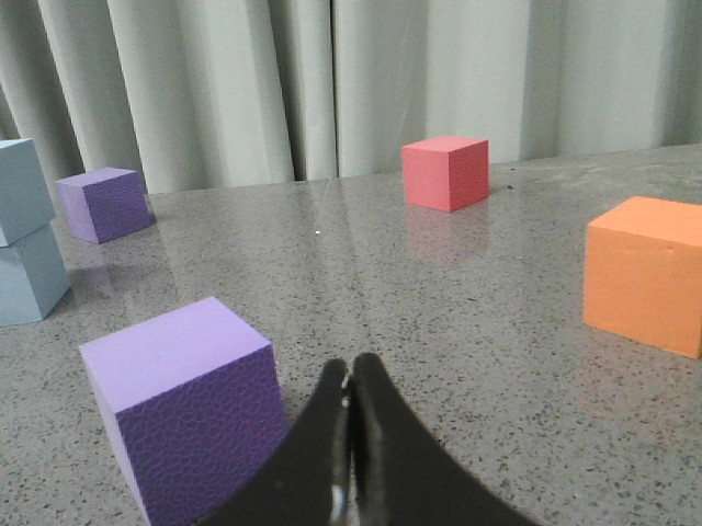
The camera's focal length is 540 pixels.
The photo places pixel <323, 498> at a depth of 6.7 cm.
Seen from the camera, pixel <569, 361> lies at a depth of 28.5 cm.
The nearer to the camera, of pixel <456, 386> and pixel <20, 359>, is pixel <456, 386>.
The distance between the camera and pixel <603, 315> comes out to 30.4 cm.
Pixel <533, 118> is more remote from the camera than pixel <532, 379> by 40.7 cm.
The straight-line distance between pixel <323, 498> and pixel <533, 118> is 68.6 cm.
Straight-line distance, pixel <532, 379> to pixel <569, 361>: 2.7 cm.
